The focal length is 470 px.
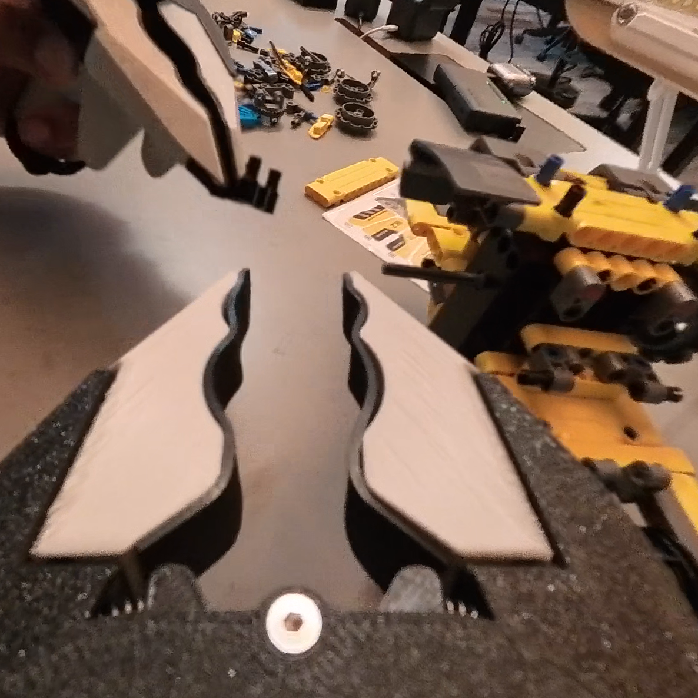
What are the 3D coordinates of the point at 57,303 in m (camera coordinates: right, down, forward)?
(-0.143, -0.022, 0.217)

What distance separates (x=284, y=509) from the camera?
7.42 inches

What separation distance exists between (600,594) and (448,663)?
2.4cm

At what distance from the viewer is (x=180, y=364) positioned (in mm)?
93

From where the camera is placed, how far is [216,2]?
566 millimetres

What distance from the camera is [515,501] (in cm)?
7.4

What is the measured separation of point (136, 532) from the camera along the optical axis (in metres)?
0.064

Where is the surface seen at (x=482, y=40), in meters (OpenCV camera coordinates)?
(0.499, -1.196, 1.818)

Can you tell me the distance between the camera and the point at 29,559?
0.196ft

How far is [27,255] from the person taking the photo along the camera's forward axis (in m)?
0.230

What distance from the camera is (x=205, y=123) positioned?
159 millimetres

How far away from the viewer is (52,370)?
0.195 m

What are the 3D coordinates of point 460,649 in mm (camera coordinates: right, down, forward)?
(11, 31, 53)
